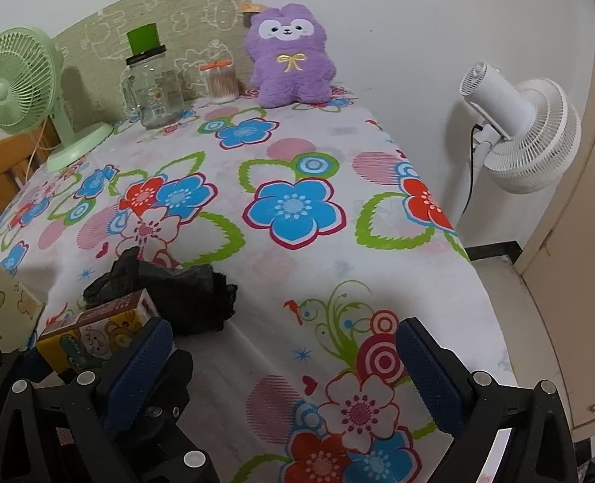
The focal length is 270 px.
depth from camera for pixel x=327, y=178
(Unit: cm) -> 24 centimeters
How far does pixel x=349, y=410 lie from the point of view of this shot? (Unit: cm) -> 11 centimeters
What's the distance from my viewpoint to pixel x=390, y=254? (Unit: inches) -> 7 inches
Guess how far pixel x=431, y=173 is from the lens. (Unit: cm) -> 68 centimeters
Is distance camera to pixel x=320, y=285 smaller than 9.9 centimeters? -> nope
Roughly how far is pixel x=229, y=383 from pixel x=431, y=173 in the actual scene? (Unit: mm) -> 736 millimeters
